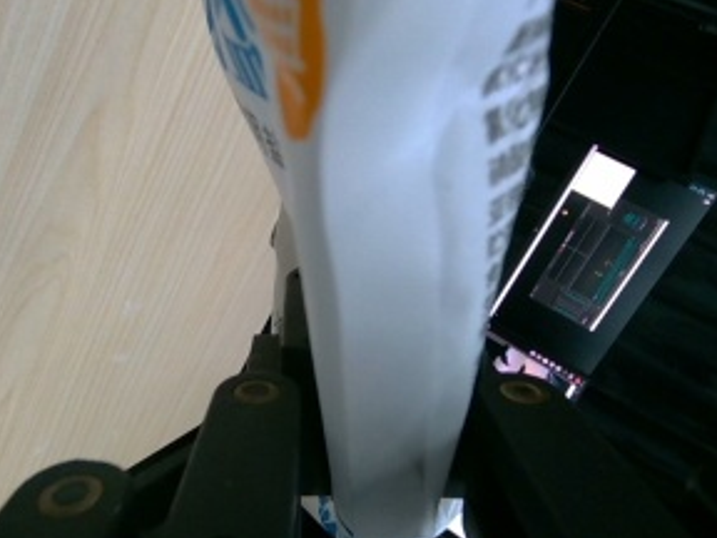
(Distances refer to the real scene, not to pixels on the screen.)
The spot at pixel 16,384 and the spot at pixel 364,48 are 29.8 cm apart.
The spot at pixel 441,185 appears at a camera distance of 5.4 cm.
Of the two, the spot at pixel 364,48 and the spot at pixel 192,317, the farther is the spot at pixel 192,317.
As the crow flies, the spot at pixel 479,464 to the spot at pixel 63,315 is 26.4 cm.
